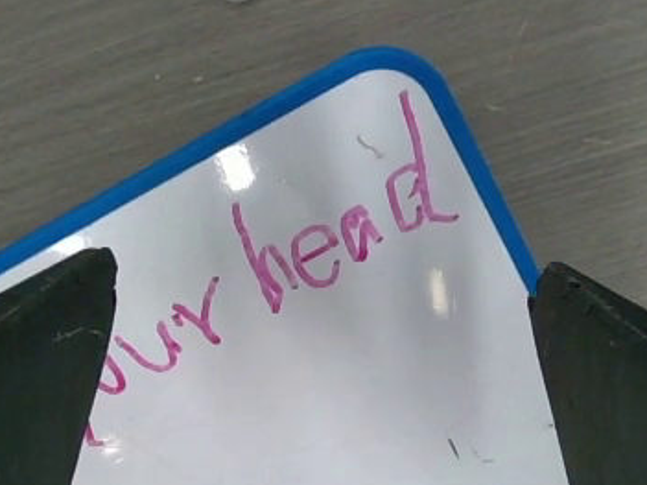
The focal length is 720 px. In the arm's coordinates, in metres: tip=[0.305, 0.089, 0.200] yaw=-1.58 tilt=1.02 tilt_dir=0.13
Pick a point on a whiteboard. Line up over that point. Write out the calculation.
Whiteboard: at (319, 441)
Spot straight below the gripper: (374, 277)
Offset right in the picture ≈ -0.023 m
Offset up in the picture ≈ -0.056 m
Picture right, in the arm's axes = (cos(yaw), sin(yaw)) = (cos(-1.58), sin(-1.58)) = (-0.009, -1.000)
Picture up, in the arm's axes = (-sin(yaw), cos(yaw)) = (1.000, -0.009)
Move = offset right × picture right + offset up × picture up = -0.023 × (-0.009, -1.000) + (-0.056) × (1.000, -0.009) = (-0.056, 0.024) m
Goal = tip + move = (0.305, 0.089) + (-0.056, 0.024) = (0.249, 0.113) m
Distance to move = √((-0.056)² + 0.024²) = 0.061 m
Lined up to begin with (within 0.02 m)? 0.061 ≥ 0.02, so no
